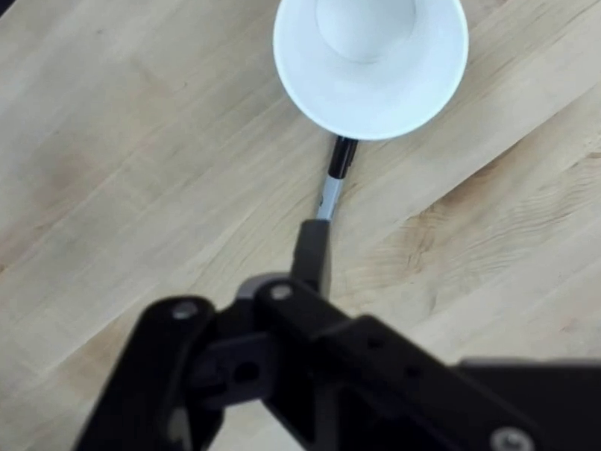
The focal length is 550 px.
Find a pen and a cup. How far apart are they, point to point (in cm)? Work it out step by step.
Pen: at (338, 157), depth ~ 37.3 cm
Cup: at (370, 30), depth ~ 34.2 cm
Difference across the image ~ 8.1 cm
Depth difference = 37.3 - 34.2 = 3.1 cm
Distance = sqrt(difference across the image**2 + depth difference**2) = sqrt(8.1**2 + 3.1**2) = 8.7 cm
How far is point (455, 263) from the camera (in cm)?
42.9
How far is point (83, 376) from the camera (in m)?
0.464
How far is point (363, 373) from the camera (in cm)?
8.5
